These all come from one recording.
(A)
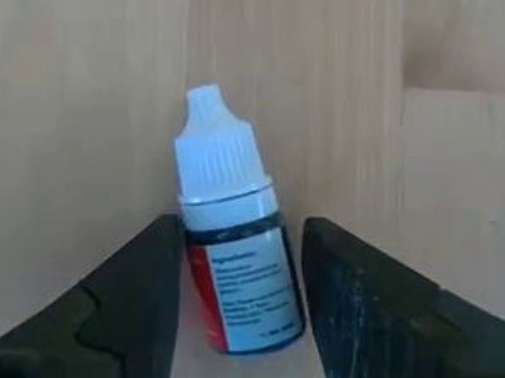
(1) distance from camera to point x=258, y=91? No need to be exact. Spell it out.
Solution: eleven centimetres
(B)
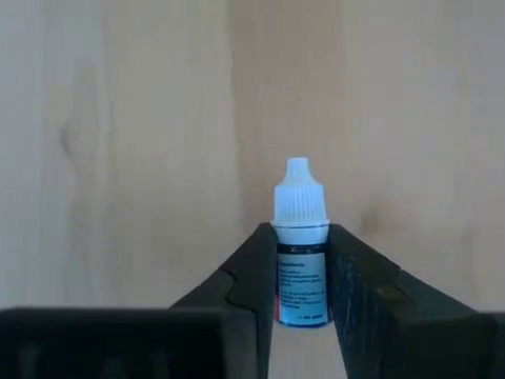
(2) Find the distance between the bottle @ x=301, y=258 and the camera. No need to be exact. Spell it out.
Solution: nine centimetres
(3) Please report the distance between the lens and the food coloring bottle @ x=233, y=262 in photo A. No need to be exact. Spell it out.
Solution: nine centimetres
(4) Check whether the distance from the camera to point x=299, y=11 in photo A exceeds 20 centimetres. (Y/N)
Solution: N
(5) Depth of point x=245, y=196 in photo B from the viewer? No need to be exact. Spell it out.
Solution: thirteen centimetres
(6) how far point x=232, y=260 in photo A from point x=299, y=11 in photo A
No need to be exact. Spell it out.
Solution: five centimetres
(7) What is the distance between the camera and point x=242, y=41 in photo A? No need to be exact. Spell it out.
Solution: eleven centimetres
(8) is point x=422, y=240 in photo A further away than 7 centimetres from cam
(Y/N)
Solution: Y
